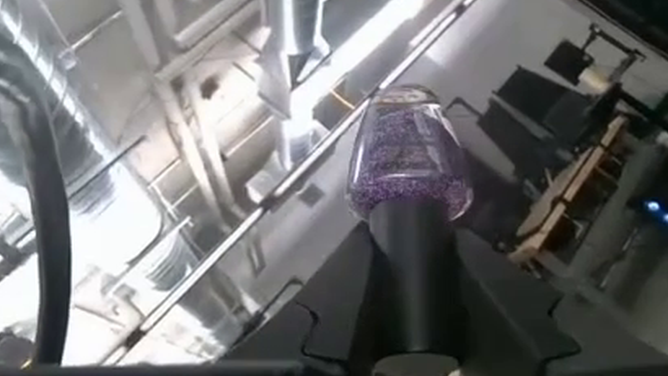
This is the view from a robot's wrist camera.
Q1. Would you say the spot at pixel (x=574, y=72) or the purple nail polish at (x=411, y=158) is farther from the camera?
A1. The spot at pixel (x=574, y=72) is further away.

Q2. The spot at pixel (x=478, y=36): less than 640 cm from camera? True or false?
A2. true

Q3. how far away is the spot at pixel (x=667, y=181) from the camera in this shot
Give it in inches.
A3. The depth is 129.4 in.

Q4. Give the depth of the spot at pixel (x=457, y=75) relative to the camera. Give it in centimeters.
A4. 450.9 cm, roughly.

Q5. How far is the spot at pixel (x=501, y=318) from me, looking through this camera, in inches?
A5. Maybe 2.7 in.

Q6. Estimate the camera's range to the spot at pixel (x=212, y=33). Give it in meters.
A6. Looks like 3.103 m.

